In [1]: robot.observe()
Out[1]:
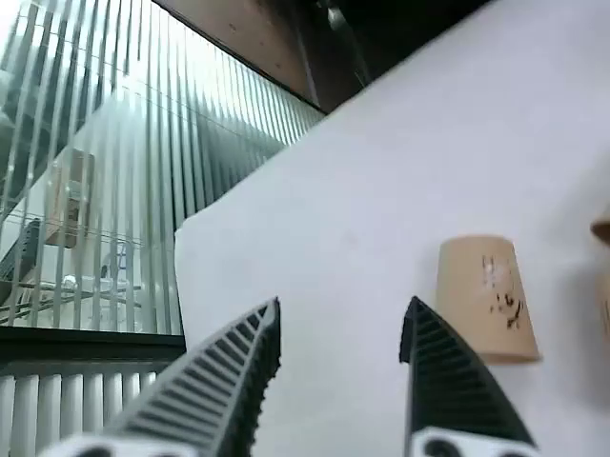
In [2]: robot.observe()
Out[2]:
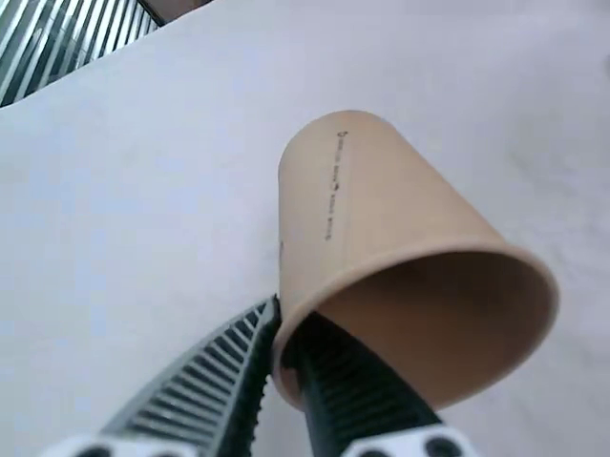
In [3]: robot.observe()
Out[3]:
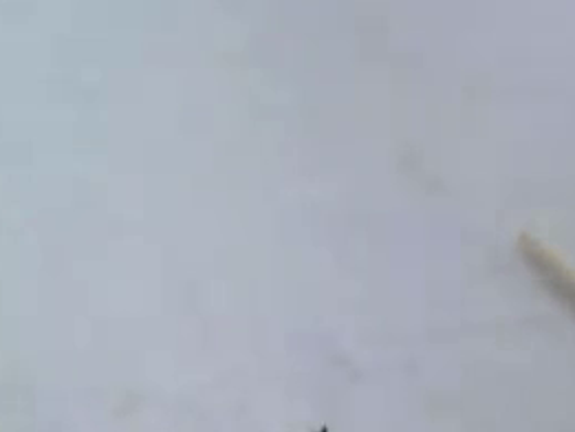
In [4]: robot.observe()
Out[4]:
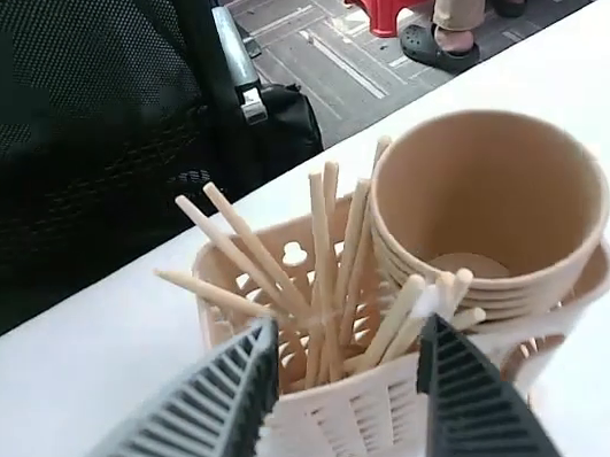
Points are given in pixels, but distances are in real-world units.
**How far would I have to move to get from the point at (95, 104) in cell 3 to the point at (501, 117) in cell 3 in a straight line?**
12.1 centimeters.

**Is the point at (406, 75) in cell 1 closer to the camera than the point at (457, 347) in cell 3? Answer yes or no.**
No.

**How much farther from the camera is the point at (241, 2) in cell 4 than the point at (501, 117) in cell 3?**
174.2 centimeters.

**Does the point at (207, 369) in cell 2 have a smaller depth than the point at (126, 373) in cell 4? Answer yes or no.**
Yes.

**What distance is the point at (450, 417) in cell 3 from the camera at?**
20.8 centimeters.

